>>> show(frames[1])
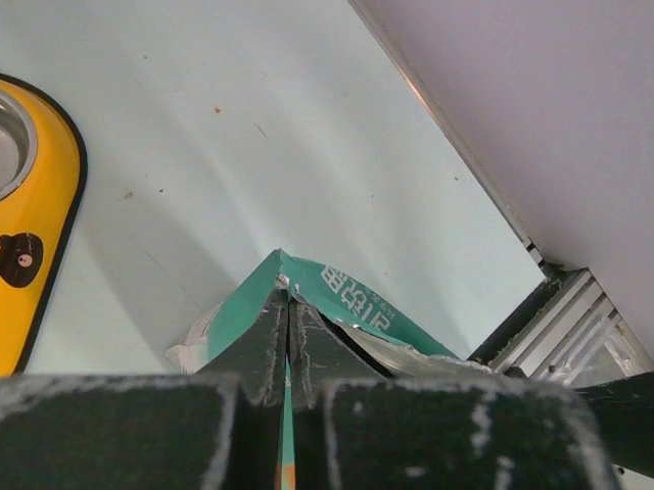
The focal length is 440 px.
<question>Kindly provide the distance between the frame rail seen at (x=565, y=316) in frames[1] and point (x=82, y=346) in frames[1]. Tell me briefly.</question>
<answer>About 63.2 cm, straight-line.</answer>
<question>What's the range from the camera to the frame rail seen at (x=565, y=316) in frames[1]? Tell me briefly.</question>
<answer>Estimated at 65.7 cm.</answer>
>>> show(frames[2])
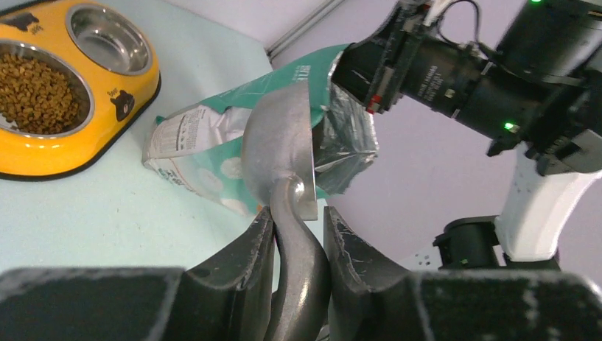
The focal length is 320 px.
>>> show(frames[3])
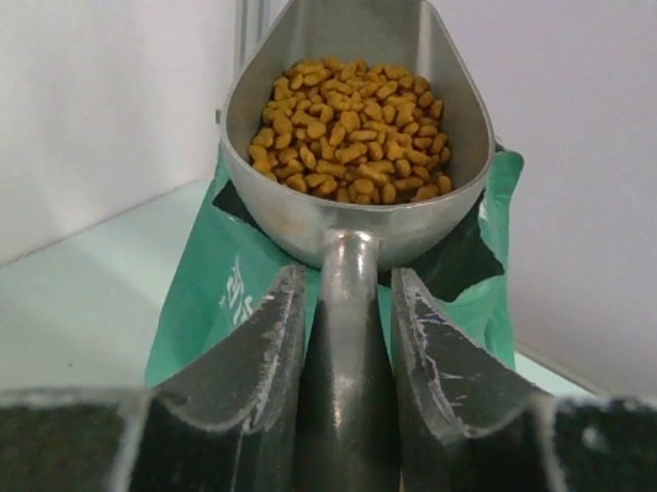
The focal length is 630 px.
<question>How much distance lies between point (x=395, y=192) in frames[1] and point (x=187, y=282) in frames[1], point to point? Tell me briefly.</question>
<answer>Somewhere around 29.9 cm.</answer>
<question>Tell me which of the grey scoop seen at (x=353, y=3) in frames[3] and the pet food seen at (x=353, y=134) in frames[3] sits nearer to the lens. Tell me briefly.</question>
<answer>The pet food sits closer.</answer>
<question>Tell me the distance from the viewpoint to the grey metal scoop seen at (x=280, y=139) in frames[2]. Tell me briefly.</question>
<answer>The grey metal scoop seen at (x=280, y=139) in frames[2] sits about 15.8 cm away.</answer>
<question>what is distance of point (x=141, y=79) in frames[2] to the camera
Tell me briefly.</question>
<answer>Point (x=141, y=79) in frames[2] sits about 54.4 cm away.</answer>
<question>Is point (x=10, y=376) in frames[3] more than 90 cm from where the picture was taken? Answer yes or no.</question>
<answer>No.</answer>
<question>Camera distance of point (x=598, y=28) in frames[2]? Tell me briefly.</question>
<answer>Looks like 20.6 cm.</answer>
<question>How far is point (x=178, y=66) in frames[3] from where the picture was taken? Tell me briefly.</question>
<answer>74.9 cm from the camera.</answer>
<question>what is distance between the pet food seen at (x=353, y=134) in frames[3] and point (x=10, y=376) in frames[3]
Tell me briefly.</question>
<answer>~49.3 cm</answer>
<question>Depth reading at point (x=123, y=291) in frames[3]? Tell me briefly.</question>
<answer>Maybe 67.2 cm.</answer>
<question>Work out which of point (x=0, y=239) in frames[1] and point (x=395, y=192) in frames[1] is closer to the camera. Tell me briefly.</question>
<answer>Closer: point (x=0, y=239) in frames[1]</answer>
